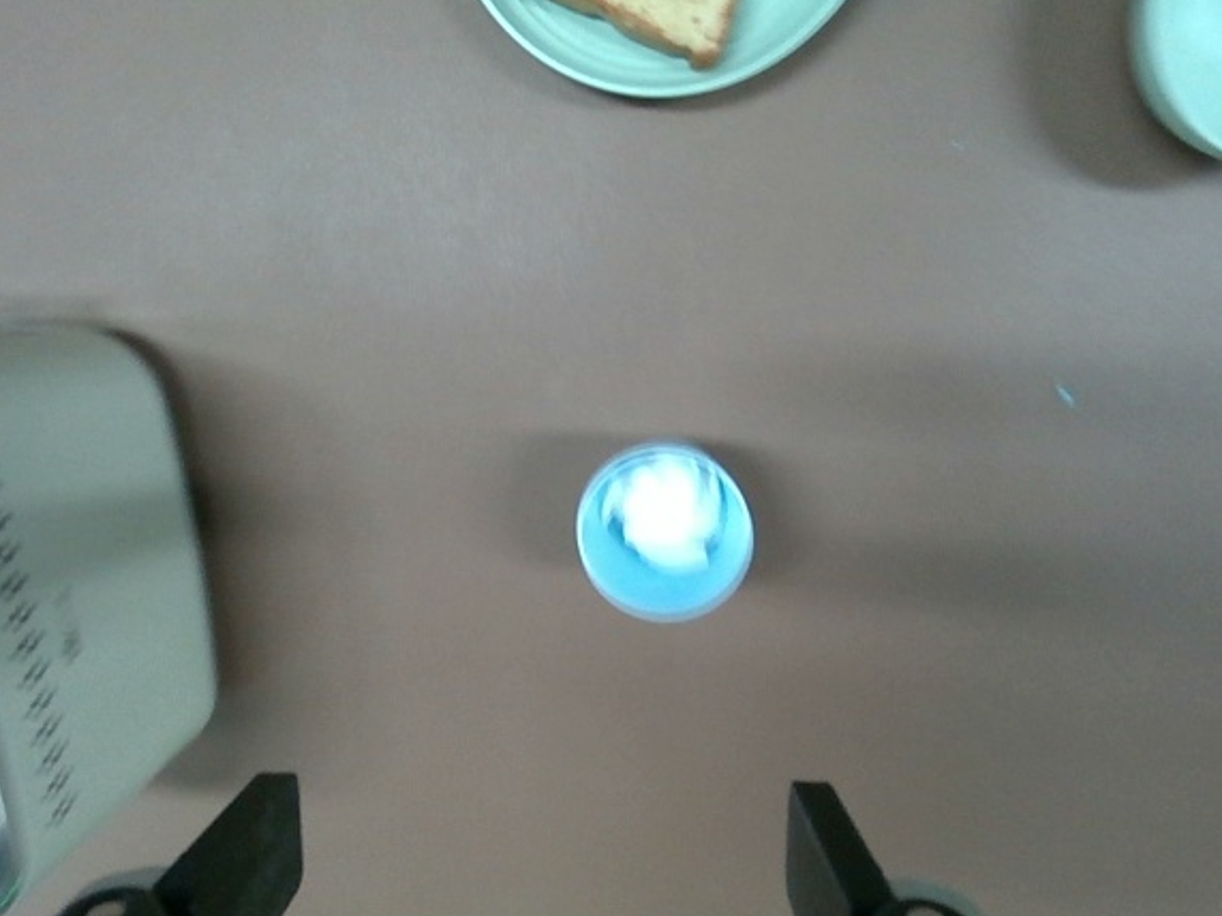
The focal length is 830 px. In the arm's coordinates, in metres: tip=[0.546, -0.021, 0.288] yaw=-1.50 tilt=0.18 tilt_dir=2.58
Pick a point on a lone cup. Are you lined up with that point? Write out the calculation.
Lone cup: at (664, 527)
Going straight down, the gripper lands at: (632, 514)
Offset right in the image ≈ 0.017 m
Offset up in the image ≈ -0.007 m
Image right, in the arm's axes = (cos(yaw), sin(yaw)) = (cos(-1.50), sin(-1.50)) = (0.071, -0.997)
Image up, in the arm's axes = (-sin(yaw), cos(yaw)) = (0.997, 0.071)
Move = offset right × image right + offset up × image up = 0.017 × (0.071, -0.997) + (-0.007) × (0.997, 0.071) = (-0.006, -0.017) m
Goal = tip + move = (0.546, -0.021) + (-0.006, -0.017) = (0.540, -0.038) m
Distance to move = √((-0.006)² + (-0.017)²) = 0.018 m
Lined up (within 0.02 m)? 0.018 < 0.02, so yes
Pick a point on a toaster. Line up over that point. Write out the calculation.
Toaster: at (46, 602)
Going straight down, the gripper lands at: (632, 514)
Offset right in the image ≈ -0.244 m
Offset up in the image ≈ -0.015 m
Image right, in the arm's axes = (cos(yaw), sin(yaw)) = (cos(-1.50), sin(-1.50)) = (0.071, -0.997)
Image up, in the arm's axes = (-sin(yaw), cos(yaw)) = (0.997, 0.071)
Move = offset right × image right + offset up × image up = -0.244 × (0.071, -0.997) + (-0.015) × (0.997, 0.071) = (-0.032, 0.242) m
Goal = tip + move = (0.546, -0.021) + (-0.032, 0.242) = (0.514, 0.221) m
Distance to move = √((-0.032)² + 0.242²) = 0.244 m
Lined up already (within 0.02 m)? 0.244 ≥ 0.02, so no
